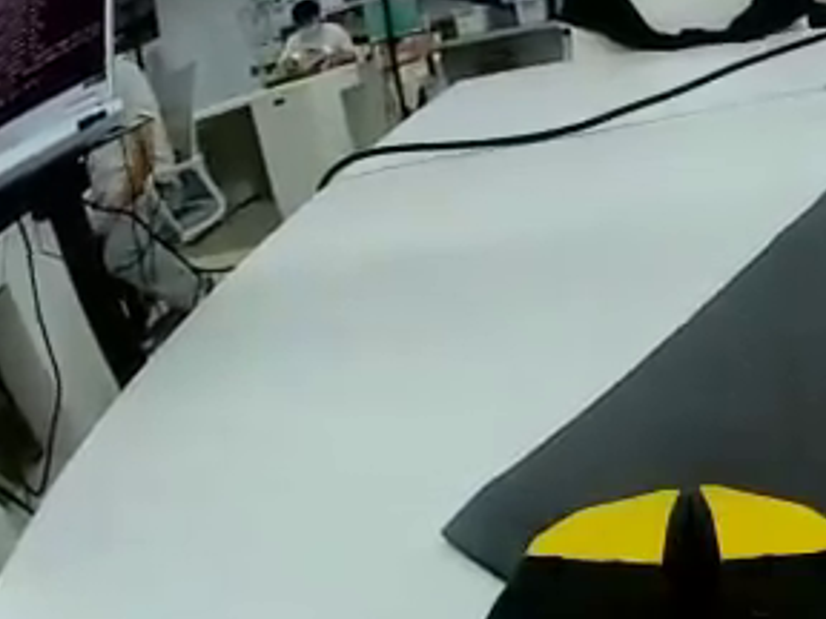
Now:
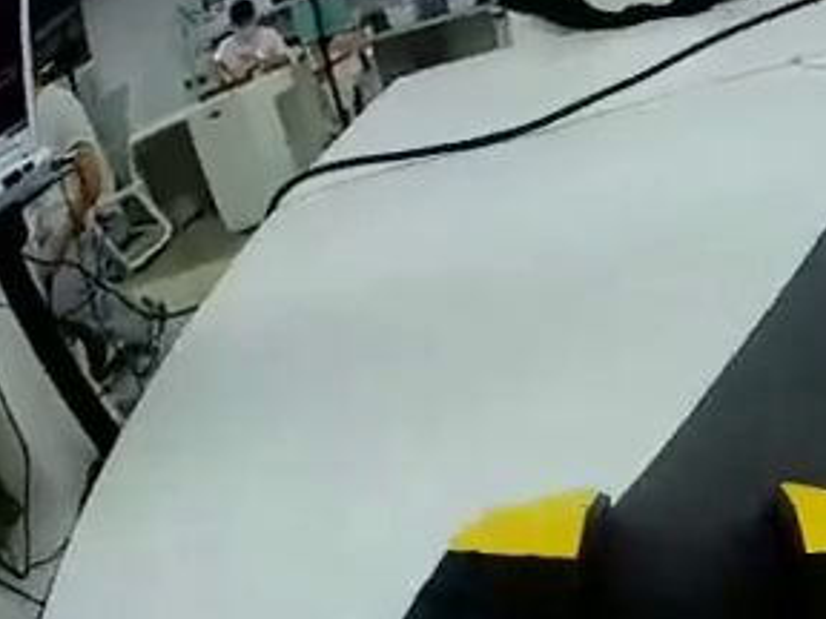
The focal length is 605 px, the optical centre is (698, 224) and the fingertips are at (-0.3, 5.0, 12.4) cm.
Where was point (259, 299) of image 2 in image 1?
[292, 265]
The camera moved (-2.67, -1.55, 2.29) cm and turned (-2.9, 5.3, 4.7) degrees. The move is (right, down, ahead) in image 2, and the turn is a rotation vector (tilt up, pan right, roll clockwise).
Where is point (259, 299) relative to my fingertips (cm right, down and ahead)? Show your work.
In image 1: (292, 265)
Lens distortion: too large to triangulate
Estimated depth ≈ 24.9 cm
Right of the camera ≈ -22.6 cm
Down from the camera ≈ 3.9 cm
Offset = (right, down, depth) - fingertips = (-22.6, 3.9, 24.9) - (-0.3, 5.0, 12.4) = (-22.3, -1.1, 12.5) cm
Would closing now pinch that exact spot? no
